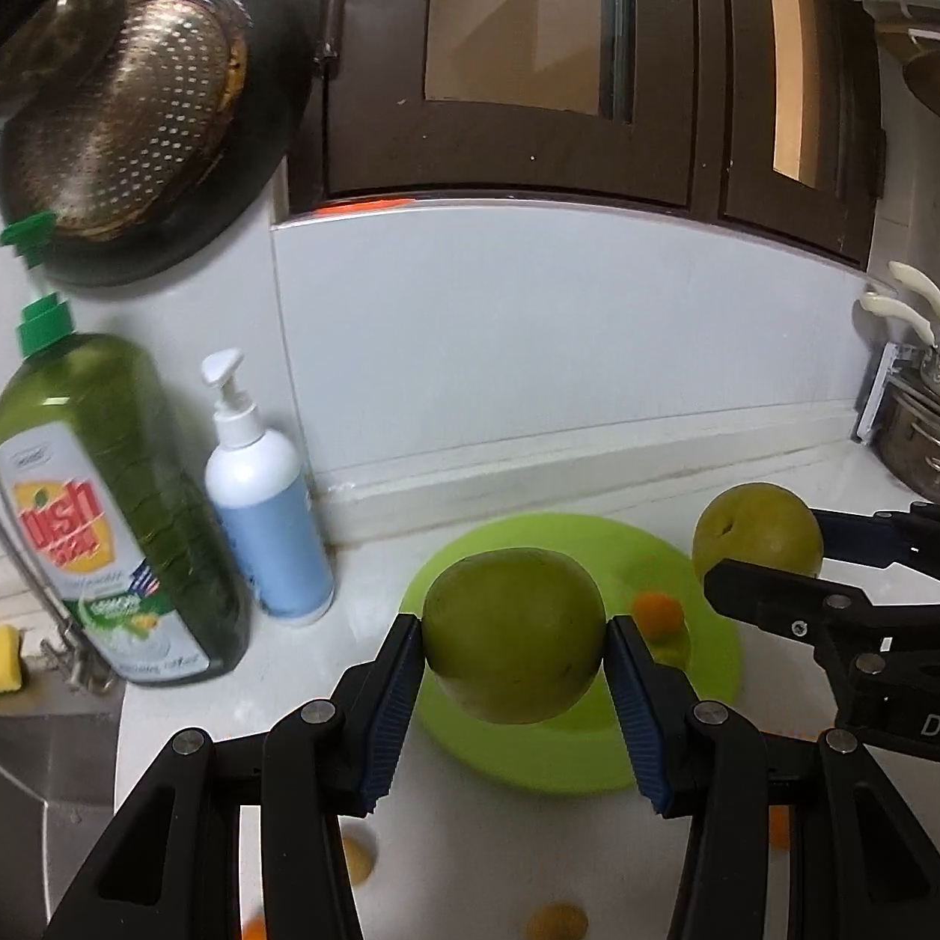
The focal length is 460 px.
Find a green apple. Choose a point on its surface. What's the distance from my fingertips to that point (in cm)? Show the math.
Where the fingertips would meet: pixel (512, 627), depth ≈ 13.1 cm
Green apple: pixel (516, 620), depth ≈ 10.1 cm
Forward = object depth − fingertip depth = 10.1 − 13.1 = -3.0 cm
Right of the fingertips ≈ 0.1 cm
Down from the fingertips ≈ -1.0 cm
Straight-line distance = √(forward² + right² + down²) = √((-3.0)² + 0.1² + (-1.0)²) = 3.2 cm
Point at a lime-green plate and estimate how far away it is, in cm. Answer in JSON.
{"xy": [575, 751], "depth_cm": 22.0}
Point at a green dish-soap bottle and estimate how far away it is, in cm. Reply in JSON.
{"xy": [126, 538], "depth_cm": 16.9}
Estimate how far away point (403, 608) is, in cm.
28.6
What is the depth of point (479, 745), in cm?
21.7
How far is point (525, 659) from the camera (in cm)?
10.0
